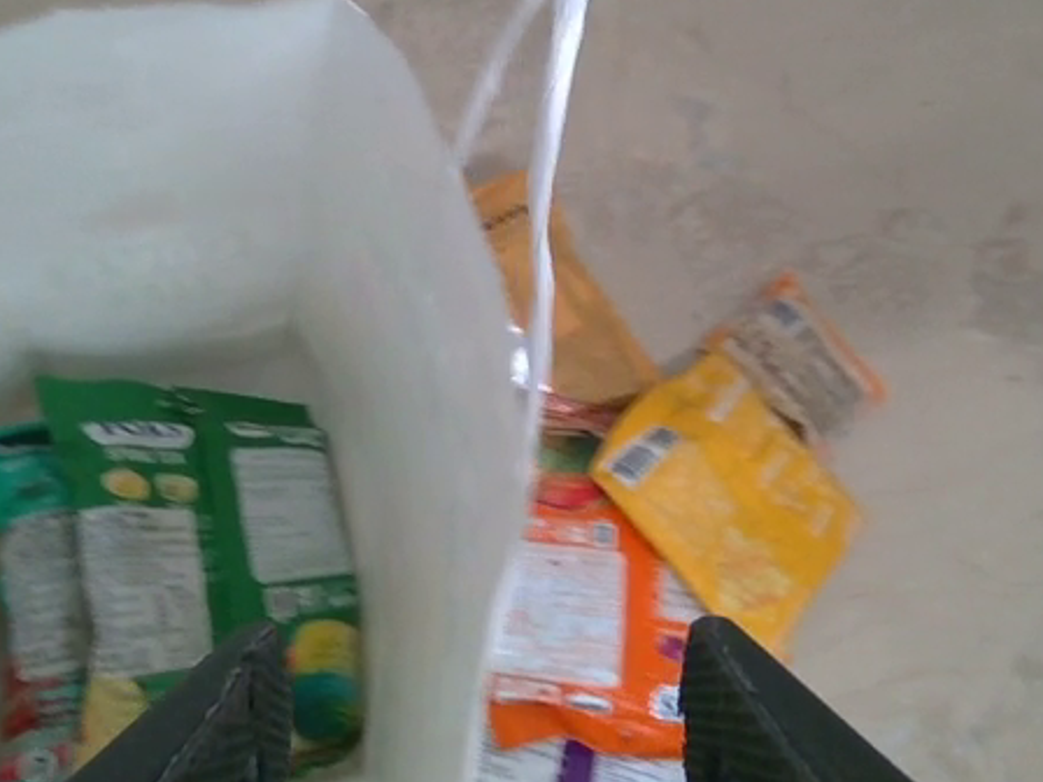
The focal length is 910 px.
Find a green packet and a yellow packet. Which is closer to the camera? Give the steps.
Green packet: pixel (206, 494), depth ≈ 36.8 cm
Yellow packet: pixel (739, 506), depth ≈ 45.8 cm
Compare the depths: 36.8 < 45.8
Closer to the camera: green packet
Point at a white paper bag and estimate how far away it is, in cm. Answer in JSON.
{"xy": [194, 194], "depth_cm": 30.0}
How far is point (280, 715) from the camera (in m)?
0.098
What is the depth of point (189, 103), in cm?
25.5
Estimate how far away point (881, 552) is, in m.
0.511
